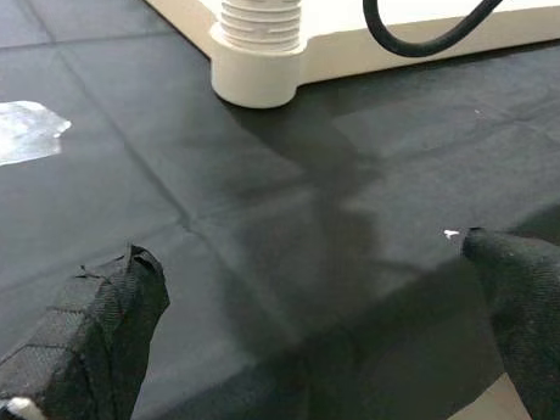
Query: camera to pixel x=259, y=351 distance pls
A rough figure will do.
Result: About 17 cm.
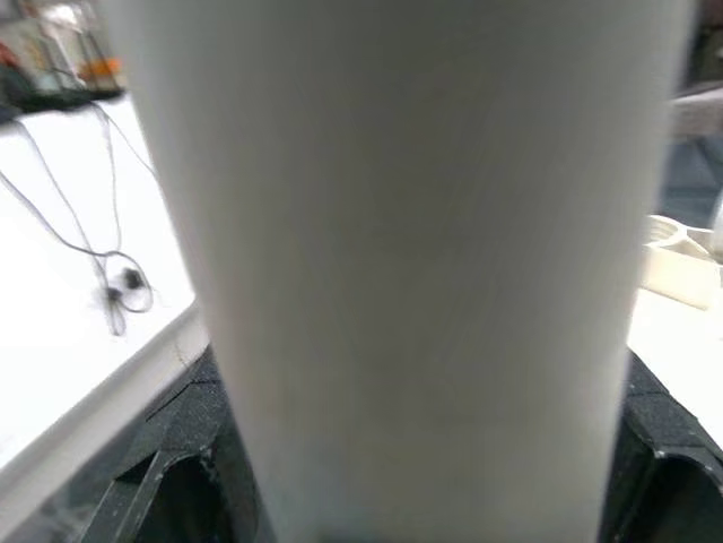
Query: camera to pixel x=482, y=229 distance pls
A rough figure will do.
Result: About 5 cm.
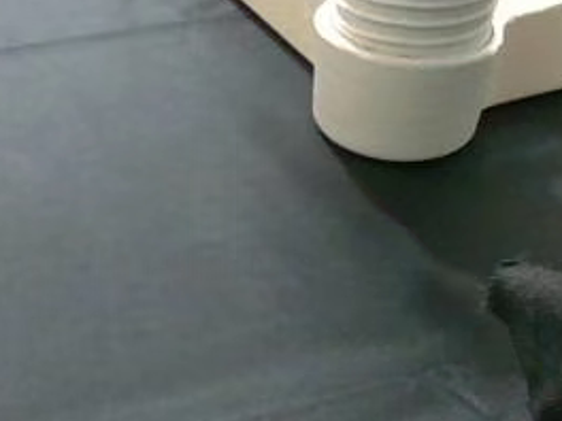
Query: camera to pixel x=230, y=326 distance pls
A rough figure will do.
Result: About 22 cm.
